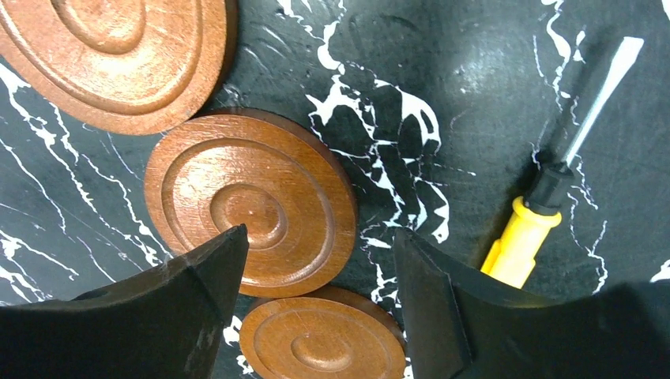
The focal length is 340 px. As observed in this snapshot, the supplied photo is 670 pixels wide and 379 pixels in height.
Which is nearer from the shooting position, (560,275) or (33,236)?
(560,275)

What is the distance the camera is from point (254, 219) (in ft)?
0.590

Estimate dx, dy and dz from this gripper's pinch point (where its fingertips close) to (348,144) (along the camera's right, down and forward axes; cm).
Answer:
(1.3, -3.9, 0.6)

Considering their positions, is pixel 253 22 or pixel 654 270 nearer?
pixel 253 22

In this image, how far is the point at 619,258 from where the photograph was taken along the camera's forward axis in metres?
0.163

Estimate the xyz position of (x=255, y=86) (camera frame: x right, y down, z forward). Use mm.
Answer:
(-35, -46, 147)

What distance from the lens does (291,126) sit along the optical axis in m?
0.148

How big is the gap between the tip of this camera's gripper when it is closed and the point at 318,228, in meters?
0.021

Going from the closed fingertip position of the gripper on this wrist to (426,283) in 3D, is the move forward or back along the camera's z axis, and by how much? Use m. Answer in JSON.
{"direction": "back", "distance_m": 0.053}

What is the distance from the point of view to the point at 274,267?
7.43 inches

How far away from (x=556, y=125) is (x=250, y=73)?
0.418ft

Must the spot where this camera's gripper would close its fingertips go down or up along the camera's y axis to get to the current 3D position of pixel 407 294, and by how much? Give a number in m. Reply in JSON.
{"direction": "down", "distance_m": 0.018}

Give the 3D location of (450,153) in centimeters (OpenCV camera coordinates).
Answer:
(5.0, -1.7, 15.0)

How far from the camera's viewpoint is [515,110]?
0.447 ft

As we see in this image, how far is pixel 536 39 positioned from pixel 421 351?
11.5cm

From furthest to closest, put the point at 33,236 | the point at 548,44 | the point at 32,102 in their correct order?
1. the point at 33,236
2. the point at 32,102
3. the point at 548,44

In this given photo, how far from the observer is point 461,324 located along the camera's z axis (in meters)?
0.072

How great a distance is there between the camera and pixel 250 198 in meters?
0.172

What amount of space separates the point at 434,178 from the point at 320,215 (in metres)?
0.056

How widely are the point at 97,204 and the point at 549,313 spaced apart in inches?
8.93

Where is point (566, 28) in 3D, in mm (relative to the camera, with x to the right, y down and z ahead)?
(82, -58, 119)

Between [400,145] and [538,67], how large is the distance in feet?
0.194

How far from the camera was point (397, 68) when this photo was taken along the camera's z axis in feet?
0.443

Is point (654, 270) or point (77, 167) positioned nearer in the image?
point (654, 270)

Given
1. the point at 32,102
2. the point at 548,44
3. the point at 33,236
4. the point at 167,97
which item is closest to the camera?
the point at 548,44

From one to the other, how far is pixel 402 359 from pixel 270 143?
155 mm

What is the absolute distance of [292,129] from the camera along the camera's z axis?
0.147 metres
